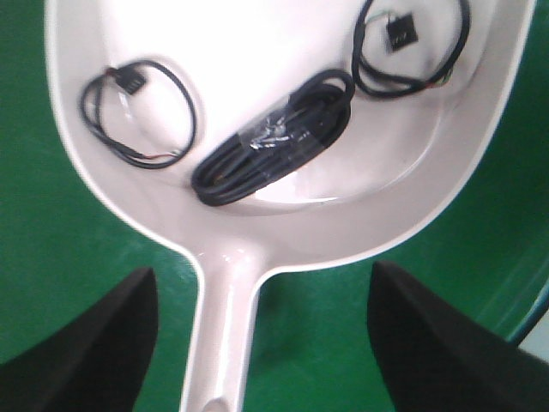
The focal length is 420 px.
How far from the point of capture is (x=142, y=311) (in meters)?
0.102

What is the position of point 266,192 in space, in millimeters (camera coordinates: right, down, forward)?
(3, 2, 260)

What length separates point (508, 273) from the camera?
242 millimetres

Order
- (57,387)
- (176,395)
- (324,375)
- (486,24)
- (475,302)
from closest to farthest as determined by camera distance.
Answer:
(57,387), (486,24), (475,302), (324,375), (176,395)

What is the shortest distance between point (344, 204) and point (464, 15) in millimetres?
112

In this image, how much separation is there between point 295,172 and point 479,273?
0.121 meters

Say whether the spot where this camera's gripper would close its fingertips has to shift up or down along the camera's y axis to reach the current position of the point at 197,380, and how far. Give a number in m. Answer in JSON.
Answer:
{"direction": "down", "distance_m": 0.065}

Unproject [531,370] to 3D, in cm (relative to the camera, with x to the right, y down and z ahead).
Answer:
(4.4, 2.9, 6.9)

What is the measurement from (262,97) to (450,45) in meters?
0.104

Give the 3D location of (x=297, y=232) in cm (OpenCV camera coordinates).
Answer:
(1.9, 2.3, 22.4)

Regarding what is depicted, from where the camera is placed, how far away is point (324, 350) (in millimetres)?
278

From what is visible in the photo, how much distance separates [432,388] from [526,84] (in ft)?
0.650

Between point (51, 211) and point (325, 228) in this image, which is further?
point (51, 211)

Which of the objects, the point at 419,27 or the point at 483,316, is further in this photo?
the point at 483,316

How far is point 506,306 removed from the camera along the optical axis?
0.244m

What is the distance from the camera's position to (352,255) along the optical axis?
0.189 meters

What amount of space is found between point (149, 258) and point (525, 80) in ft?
0.824

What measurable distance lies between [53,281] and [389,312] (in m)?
0.287

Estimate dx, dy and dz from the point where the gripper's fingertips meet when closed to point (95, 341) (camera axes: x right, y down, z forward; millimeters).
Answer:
(-31, -2, -42)

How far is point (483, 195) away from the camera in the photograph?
0.773 feet

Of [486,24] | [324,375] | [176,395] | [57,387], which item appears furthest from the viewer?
[176,395]

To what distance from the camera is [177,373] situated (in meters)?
0.314

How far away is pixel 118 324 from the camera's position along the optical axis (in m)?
0.087

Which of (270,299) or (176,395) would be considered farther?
(176,395)

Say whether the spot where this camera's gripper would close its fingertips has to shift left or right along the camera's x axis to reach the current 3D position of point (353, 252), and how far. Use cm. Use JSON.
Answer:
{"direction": "right", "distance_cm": 4.1}

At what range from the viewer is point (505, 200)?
9.20 inches

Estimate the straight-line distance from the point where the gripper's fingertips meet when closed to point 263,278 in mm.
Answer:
80
